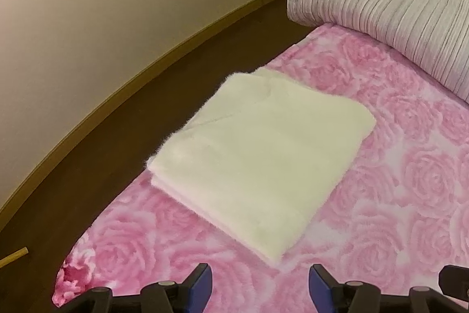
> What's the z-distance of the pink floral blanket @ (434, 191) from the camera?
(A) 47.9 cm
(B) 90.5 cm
(A) 47.9 cm
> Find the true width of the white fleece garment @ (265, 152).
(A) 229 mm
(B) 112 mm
(A) 229 mm
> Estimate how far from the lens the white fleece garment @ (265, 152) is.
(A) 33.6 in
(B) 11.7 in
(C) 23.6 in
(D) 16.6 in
(D) 16.6 in
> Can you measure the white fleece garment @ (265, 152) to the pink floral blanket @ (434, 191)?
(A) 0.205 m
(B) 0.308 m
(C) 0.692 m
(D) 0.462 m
(B) 0.308 m
